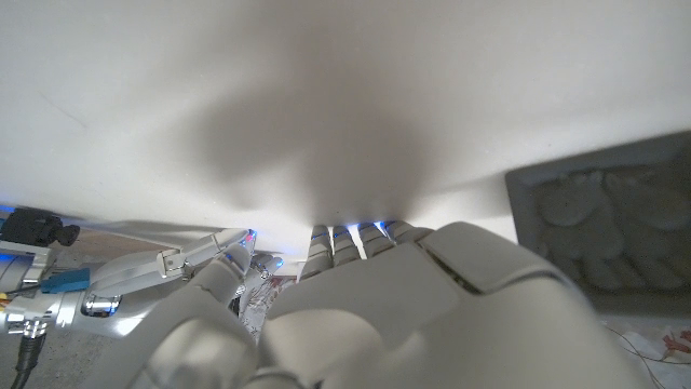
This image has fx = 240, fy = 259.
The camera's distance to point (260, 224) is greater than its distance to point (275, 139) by 0.083 metres.
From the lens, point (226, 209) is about 0.151 metres away.
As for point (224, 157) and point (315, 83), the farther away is point (224, 157).
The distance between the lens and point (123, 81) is 0.071 metres.
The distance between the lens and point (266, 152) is 0.094 metres.
